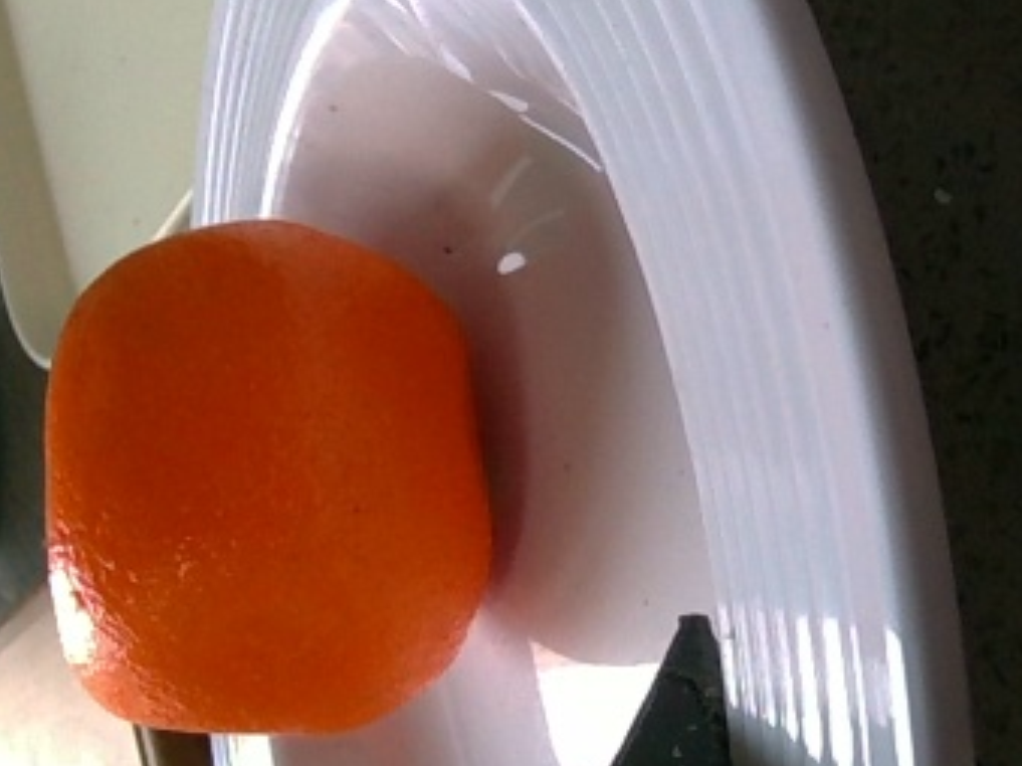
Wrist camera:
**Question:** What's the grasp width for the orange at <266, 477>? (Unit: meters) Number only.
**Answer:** 0.053

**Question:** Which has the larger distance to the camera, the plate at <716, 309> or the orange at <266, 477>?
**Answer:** orange

